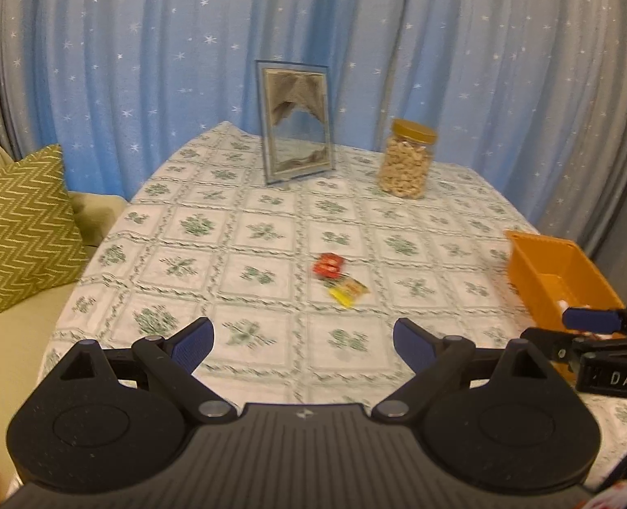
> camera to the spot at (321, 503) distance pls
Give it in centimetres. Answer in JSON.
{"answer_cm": 3.7}
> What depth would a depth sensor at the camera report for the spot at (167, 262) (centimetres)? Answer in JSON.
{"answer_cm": 35.2}
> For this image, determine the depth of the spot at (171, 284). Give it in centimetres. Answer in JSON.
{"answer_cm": 32.6}
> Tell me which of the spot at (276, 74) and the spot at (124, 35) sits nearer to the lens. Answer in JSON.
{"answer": "spot at (276, 74)"}
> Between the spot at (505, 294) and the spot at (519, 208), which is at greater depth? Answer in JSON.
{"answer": "spot at (519, 208)"}
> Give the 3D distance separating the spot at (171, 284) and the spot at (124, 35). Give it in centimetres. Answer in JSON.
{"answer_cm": 75.8}
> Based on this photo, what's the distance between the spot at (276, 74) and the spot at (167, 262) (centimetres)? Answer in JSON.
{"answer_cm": 35.2}
